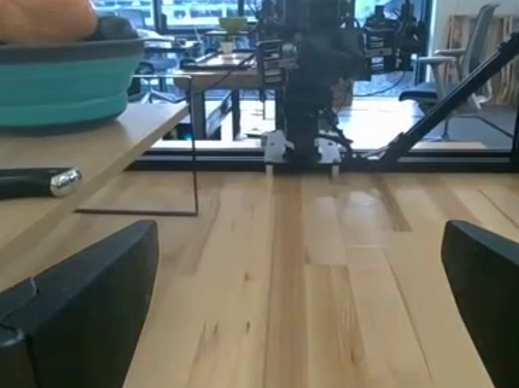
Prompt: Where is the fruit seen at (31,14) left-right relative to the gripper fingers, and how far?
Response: It's 19.8 centimeters left.

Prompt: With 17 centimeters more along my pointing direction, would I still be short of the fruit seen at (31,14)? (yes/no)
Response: Yes

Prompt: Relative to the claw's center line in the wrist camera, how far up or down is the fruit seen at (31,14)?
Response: Roughly 4.1 centimeters up.

